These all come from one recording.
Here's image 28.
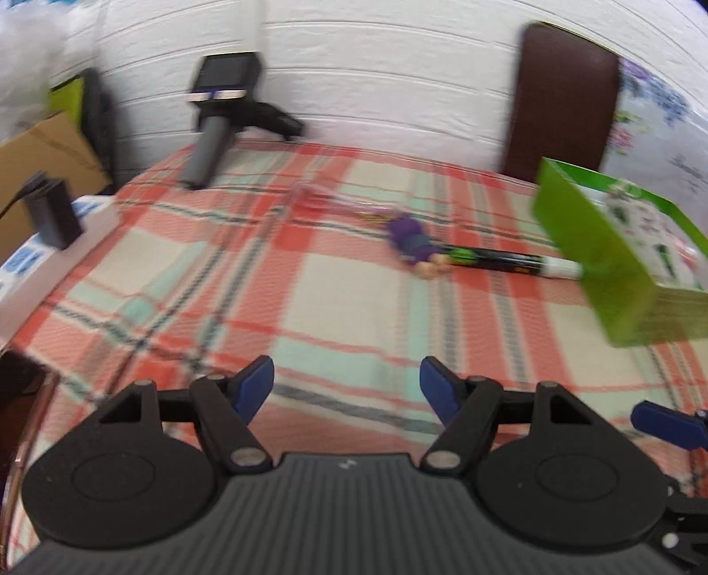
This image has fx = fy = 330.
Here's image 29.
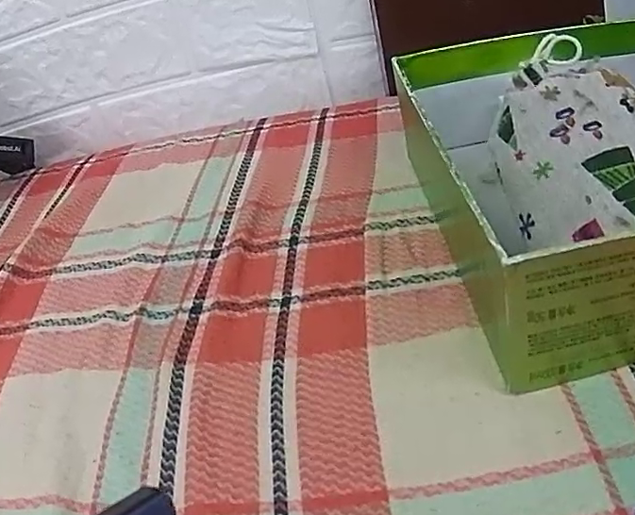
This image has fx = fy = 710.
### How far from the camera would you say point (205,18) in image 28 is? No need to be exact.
The depth is 34 cm.

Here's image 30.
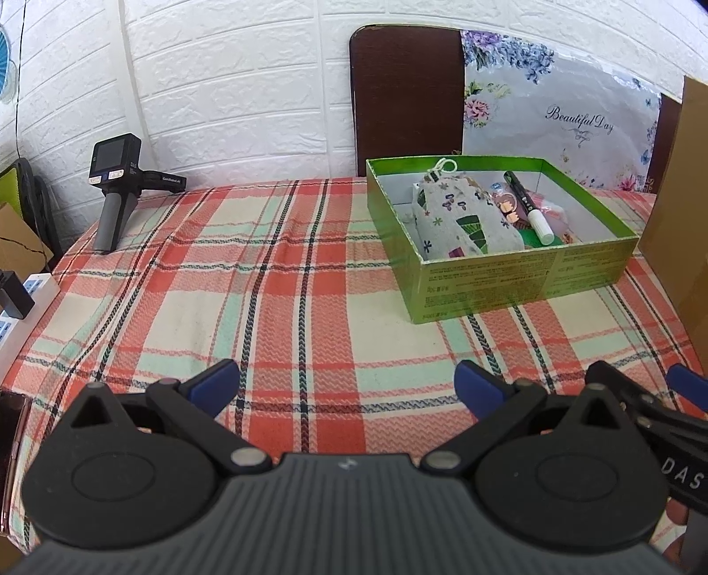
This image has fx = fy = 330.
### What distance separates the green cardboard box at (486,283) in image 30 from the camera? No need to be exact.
Roughly 25 cm from the viewpoint.

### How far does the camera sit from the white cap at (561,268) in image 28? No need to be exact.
Close to 24 cm.

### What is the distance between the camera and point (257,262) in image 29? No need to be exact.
It's 38 cm away.

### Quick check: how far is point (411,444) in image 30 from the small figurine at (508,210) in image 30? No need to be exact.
I'd say 24 cm.

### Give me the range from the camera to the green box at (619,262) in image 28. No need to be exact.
That's 18 cm.

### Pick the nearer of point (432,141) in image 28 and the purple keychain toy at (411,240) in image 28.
The purple keychain toy at (411,240) in image 28 is the nearer one.

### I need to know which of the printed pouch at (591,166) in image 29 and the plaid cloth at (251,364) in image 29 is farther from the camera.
The plaid cloth is deeper.

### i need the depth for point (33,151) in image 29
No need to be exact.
Around 54 cm.

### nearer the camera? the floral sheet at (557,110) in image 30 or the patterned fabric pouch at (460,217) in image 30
Looks like the patterned fabric pouch.

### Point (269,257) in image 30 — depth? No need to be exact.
35 cm, roughly.

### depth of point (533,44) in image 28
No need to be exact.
Point (533,44) in image 28 sits about 29 cm away.

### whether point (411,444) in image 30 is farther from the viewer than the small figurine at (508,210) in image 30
Nope

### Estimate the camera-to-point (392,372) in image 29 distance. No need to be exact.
It's about 29 cm away.

